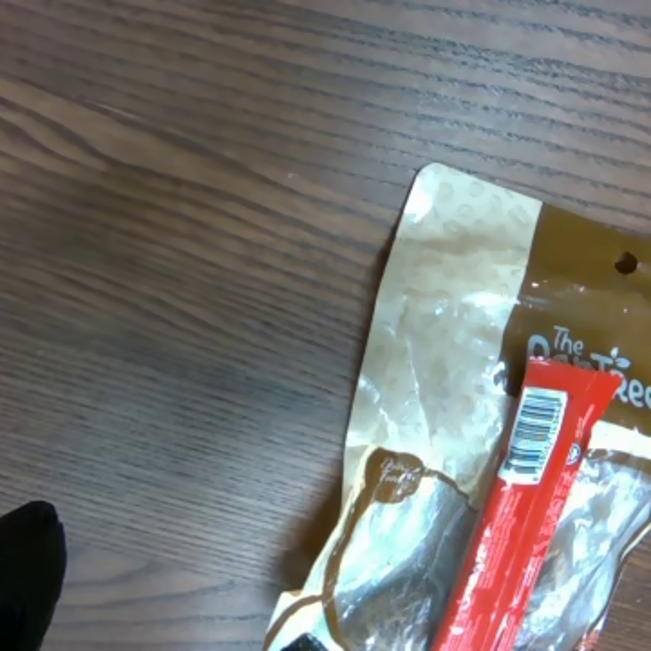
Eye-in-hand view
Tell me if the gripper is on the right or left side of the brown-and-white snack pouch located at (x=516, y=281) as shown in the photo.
Left

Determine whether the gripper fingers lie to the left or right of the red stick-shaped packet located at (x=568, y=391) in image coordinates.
Left

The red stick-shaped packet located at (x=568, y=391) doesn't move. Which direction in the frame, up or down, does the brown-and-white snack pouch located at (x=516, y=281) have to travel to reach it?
Down

